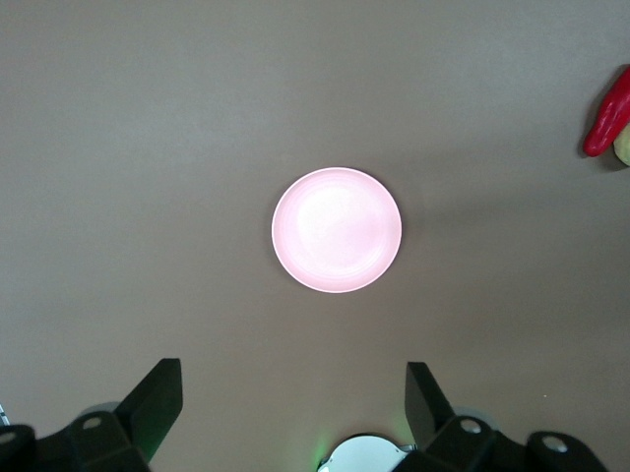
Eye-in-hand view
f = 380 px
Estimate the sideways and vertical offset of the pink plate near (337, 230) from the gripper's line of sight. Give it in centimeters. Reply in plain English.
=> The offset is 4.0 cm to the right and 3.9 cm up.
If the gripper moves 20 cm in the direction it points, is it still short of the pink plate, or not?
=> yes
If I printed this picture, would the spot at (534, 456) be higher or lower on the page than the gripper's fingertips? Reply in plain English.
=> The spot at (534, 456) is lower in the picture.
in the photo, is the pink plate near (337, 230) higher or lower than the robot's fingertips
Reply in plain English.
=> In the photo, the pink plate near (337, 230) appears higher than the robot's fingertips.
